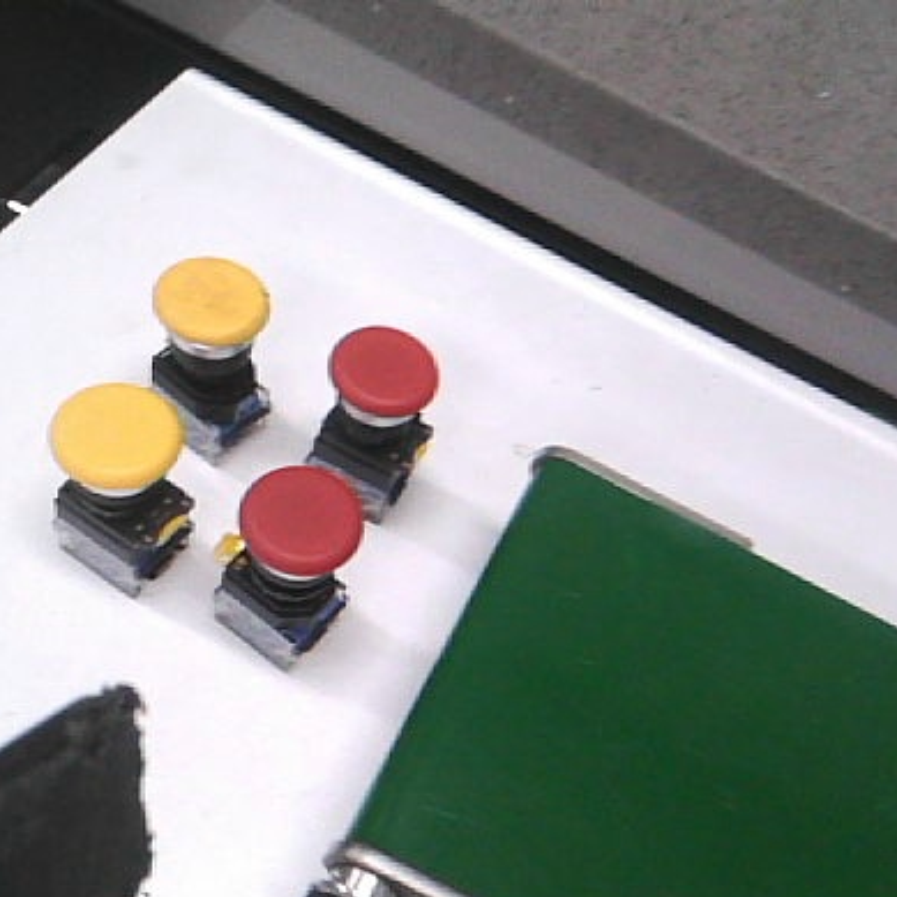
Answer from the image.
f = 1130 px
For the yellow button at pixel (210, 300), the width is 3.7 centimeters.
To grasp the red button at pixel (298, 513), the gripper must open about 3.6 centimeters.
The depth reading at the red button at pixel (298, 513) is 34.6 centimeters.
